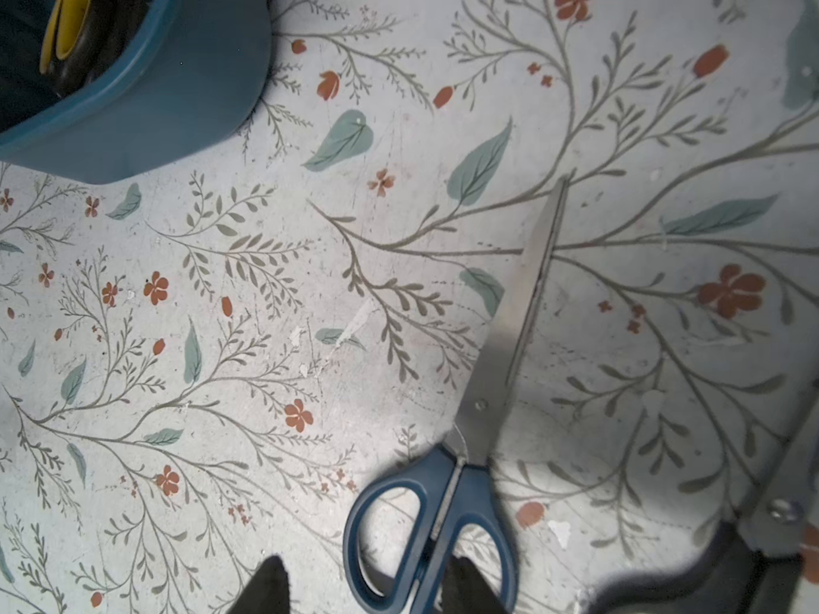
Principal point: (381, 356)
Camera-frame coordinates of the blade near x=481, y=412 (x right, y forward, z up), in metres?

(0.041, 0.148, -0.022)

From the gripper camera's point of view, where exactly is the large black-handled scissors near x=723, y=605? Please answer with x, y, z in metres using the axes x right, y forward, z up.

(0.107, 0.121, -0.072)

